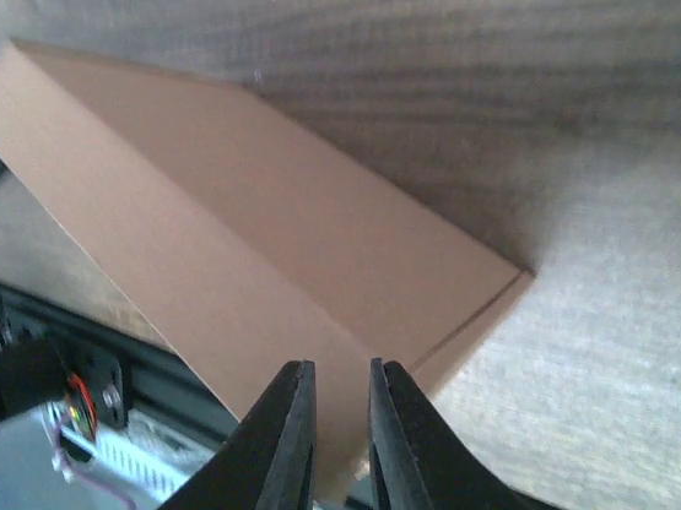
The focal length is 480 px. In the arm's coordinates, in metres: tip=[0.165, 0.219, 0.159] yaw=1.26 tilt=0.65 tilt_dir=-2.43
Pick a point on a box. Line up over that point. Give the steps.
Box: at (264, 251)
Going straight down, the gripper lands at: (518, 261)
Offset right in the picture ≈ -0.048 m
Offset up in the picture ≈ 0.017 m
Picture right, in the arm's axes = (cos(yaw), sin(yaw)) = (cos(1.26), sin(1.26)) = (0.306, 0.952)
Picture up, in the arm's axes = (-sin(yaw), cos(yaw)) = (-0.952, 0.306)
Move = offset right · picture right + offset up · picture up = -0.048 · (0.306, 0.952) + 0.017 · (-0.952, 0.306) = (-0.031, -0.040) m
Goal = tip + move = (0.165, 0.219) + (-0.031, -0.040) = (0.134, 0.179) m
Distance to move = √((-0.031)² + (-0.040)²) = 0.051 m
Lined up before moving (within 0.02 m)? 0.051 ≥ 0.02, so no
